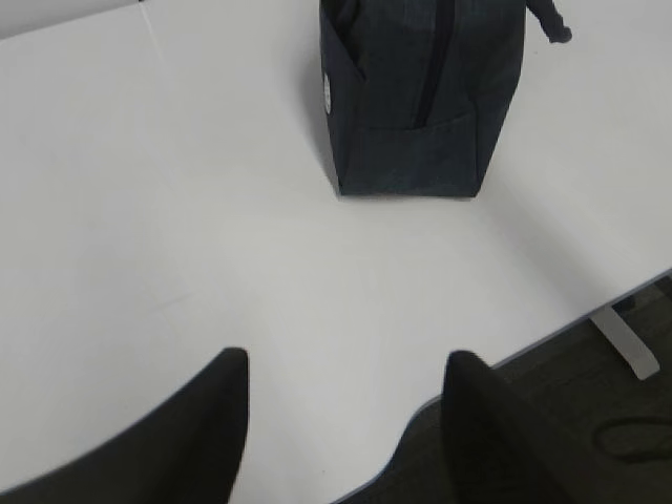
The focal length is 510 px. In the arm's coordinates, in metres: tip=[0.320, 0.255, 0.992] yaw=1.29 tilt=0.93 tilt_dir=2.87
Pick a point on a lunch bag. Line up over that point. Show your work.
Lunch bag: at (420, 117)
Going straight down, the gripper lands at: (345, 494)
Error right in the picture ≈ 0.057 m
Error up in the picture ≈ 0.247 m
Picture right, in the arm's axes = (cos(yaw), sin(yaw)) = (cos(1.29), sin(1.29)) = (0.277, 0.961)
Picture up, in the arm's axes = (-sin(yaw), cos(yaw)) = (-0.961, 0.277)
Move = error right × picture right + error up × picture up = 0.057 × (0.277, 0.961) + 0.247 × (-0.961, 0.277) = (-0.222, 0.123) m
Goal = tip + move = (0.320, 0.255) + (-0.222, 0.123) = (0.098, 0.378) m
Length of the move = √((-0.222)² + 0.123²) = 0.254 m
Lined up already (within 0.02 m)? 0.254 ≥ 0.02, so no
